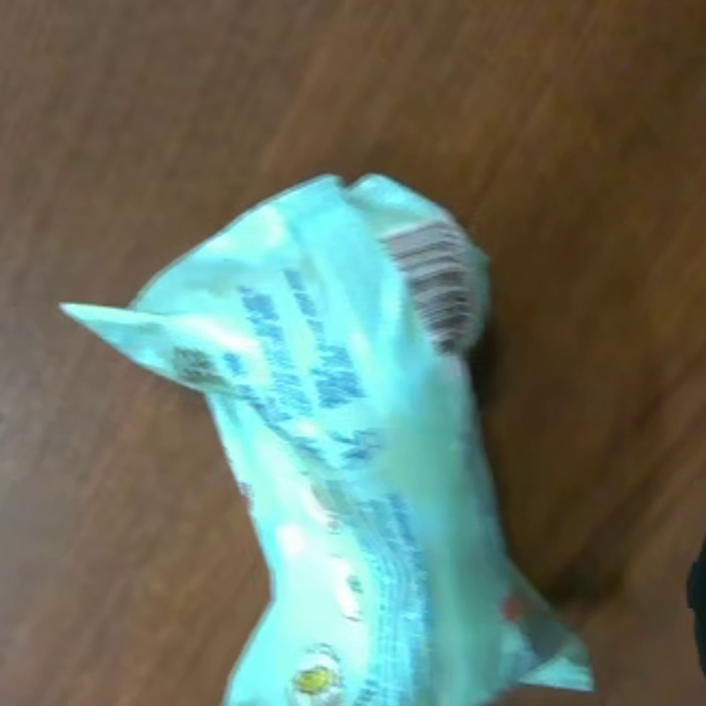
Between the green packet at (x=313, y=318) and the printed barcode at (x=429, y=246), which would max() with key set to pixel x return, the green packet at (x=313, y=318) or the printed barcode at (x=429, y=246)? The printed barcode.
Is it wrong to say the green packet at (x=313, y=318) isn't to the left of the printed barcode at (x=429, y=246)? Yes.
